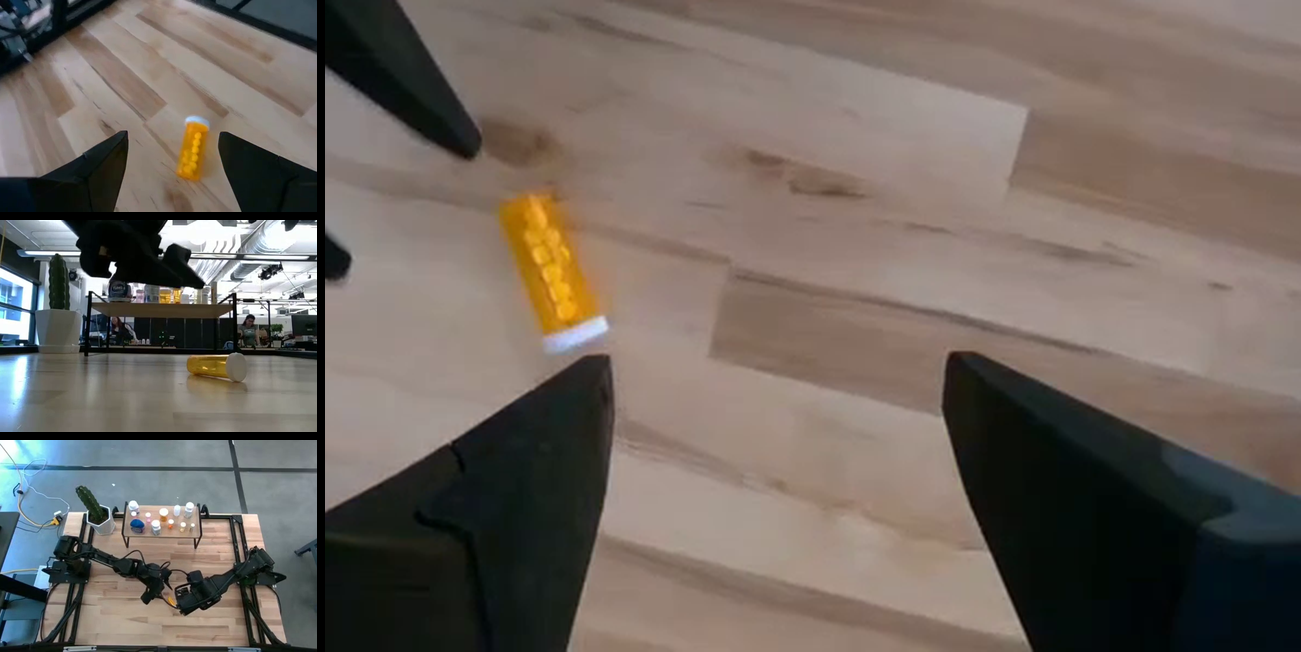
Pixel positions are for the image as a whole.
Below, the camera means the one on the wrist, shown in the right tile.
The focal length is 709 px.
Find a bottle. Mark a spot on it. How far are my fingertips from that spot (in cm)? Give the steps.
Where the fingertips would meet: at (790, 382), depth: about 10.9 cm
Bottle: at (546, 269), depth: about 28.2 cm
Ahead = object depth - fingertip depth = 28.2 - 10.9 = 17.3 cm
Right of the fingertips: about -8.1 cm
Down from the fingertips: about -1.6 cm
Distance = sqrt(ahead^2 + right^2 + down^2) = sqrt(17.3^2 + (-8.1)^2 + (-1.6)^2) = 19.2 cm
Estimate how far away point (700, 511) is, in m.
0.302
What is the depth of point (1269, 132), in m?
0.282
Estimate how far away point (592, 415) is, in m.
0.091
